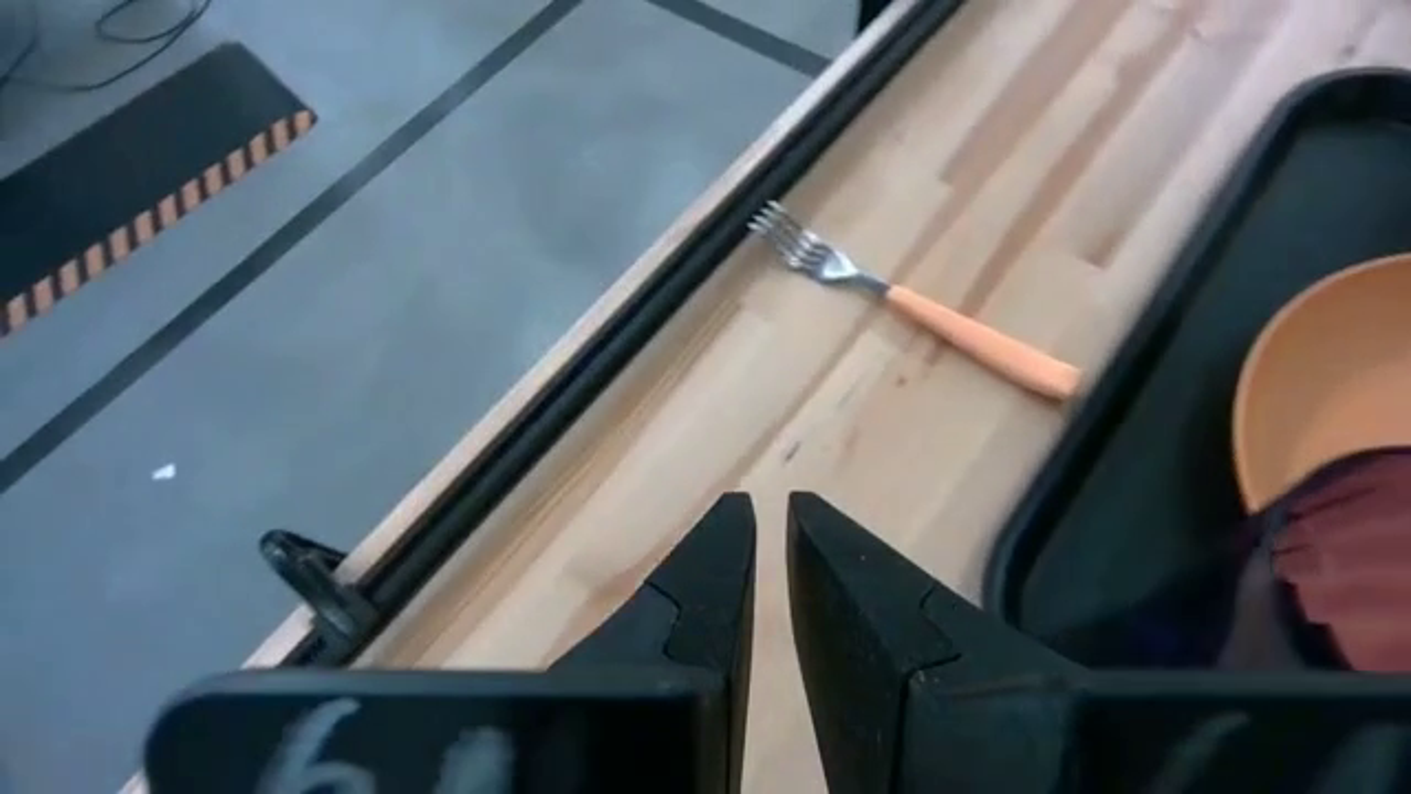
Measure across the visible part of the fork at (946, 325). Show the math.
Actual span: about 20.8 cm
Endpoints: (754, 218), (1070, 394)
Apparent span = sqrt((1070 - 754)^2 + (394 - 218)^2) = 362 px
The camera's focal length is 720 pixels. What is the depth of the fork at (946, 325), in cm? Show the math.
Depth = focal length * actual span / apparent span = 720 * 20.8 / 362 = 41.4 cm
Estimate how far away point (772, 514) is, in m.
0.369
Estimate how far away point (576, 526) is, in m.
0.377
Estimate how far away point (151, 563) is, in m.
1.333
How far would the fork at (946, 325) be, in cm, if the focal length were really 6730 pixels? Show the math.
Depth = focal length * actual span / apparent span = 6730 * 20.8 / 362 = 386.7 cm
